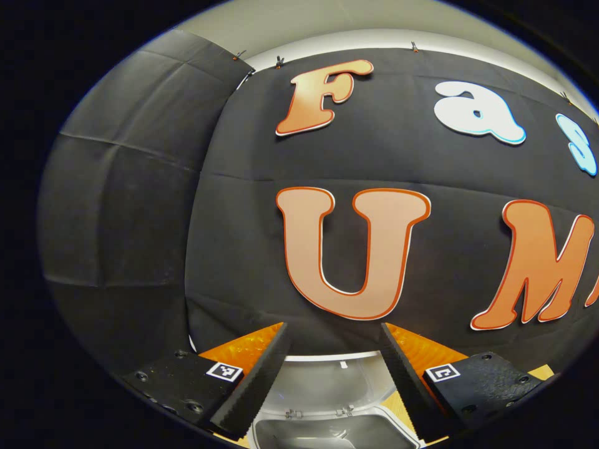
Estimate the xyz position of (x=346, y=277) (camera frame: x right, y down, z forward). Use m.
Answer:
(0.098, 0.130, 0.402)

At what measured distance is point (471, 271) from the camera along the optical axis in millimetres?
265

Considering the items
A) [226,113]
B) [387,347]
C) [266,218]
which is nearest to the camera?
[387,347]

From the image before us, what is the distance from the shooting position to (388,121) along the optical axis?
1.301 feet

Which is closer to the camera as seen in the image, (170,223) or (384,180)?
(384,180)

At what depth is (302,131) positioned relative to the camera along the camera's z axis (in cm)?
52.1

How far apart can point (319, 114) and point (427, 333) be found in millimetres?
703

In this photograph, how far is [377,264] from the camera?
0.352 meters

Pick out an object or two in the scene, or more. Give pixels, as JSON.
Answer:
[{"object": "lid", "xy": [327, 380]}]

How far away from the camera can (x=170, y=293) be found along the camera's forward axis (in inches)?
20.14

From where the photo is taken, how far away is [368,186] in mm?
386

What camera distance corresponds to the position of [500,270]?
0.230m

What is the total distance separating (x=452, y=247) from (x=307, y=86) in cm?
72.3

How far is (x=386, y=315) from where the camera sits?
345 mm

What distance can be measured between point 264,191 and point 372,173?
28.8 cm

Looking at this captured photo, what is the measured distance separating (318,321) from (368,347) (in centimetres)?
14.3

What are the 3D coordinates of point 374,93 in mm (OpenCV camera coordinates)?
(195, -437, 430)

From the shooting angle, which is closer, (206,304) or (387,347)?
(387,347)
